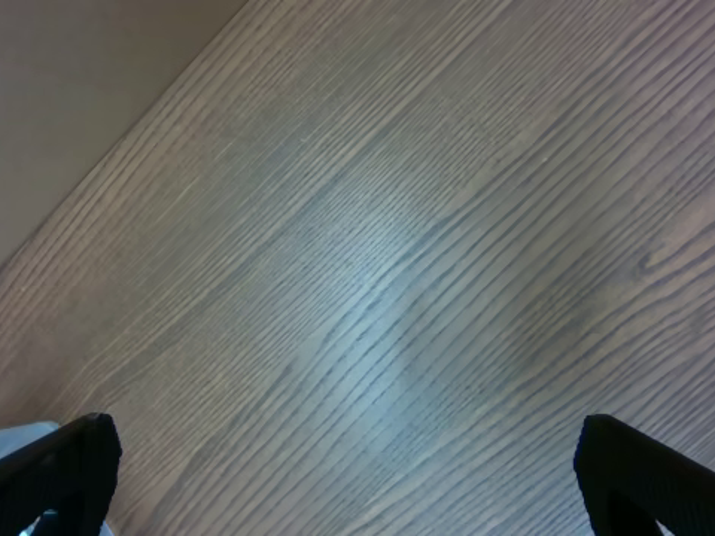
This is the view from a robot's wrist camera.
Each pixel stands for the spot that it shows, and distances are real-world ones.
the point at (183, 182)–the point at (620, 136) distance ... 34.5cm.
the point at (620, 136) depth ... 35.2cm.
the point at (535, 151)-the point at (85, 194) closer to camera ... The point at (535, 151).
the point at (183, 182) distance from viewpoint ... 41.3cm.
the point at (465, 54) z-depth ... 37.5cm.
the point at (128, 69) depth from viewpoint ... 37.8cm.
